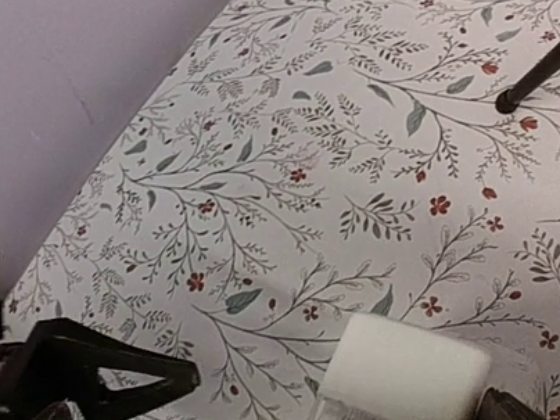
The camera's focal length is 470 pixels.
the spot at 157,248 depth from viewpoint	43 centimeters
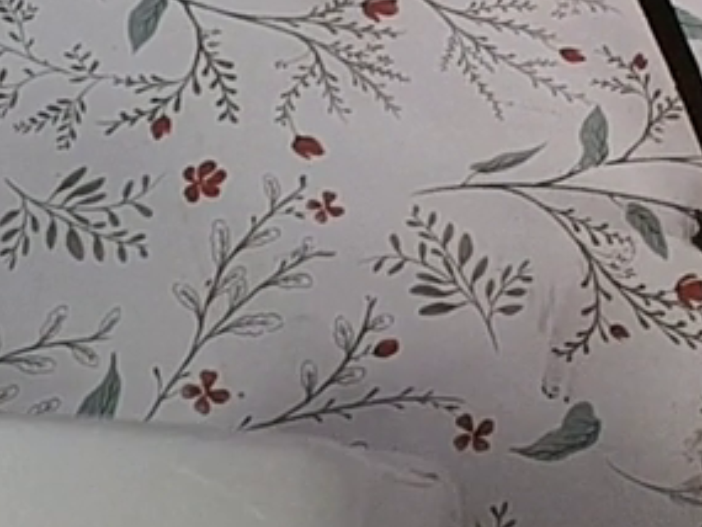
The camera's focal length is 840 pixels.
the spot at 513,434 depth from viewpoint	25 centimeters
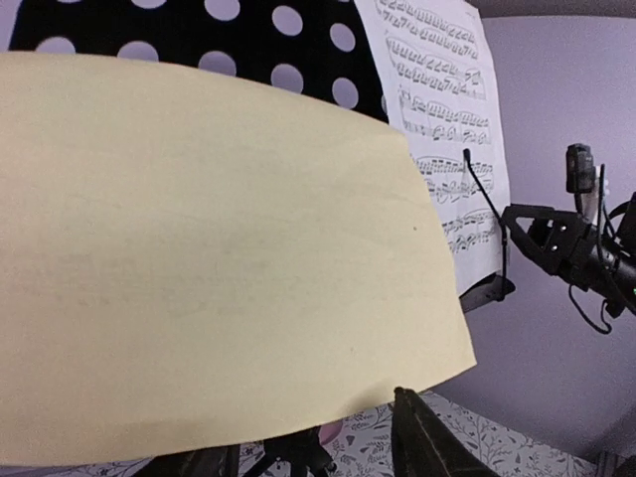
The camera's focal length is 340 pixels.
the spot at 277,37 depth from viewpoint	18 centimeters
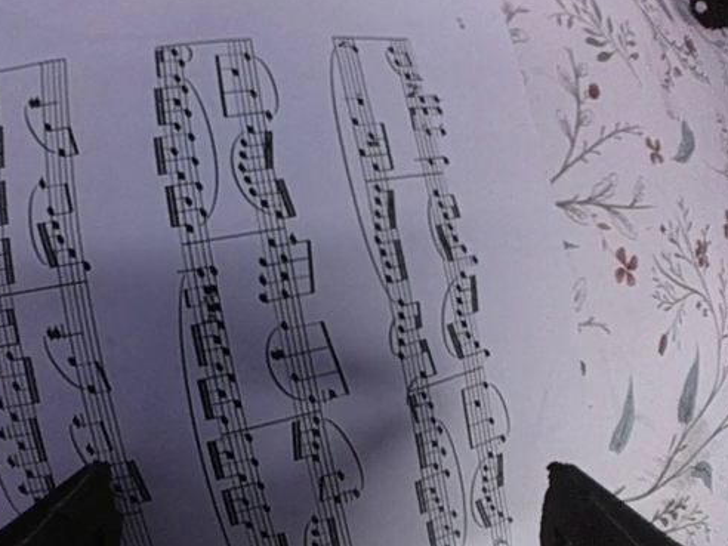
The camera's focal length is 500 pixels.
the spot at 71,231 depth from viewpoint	10 centimeters
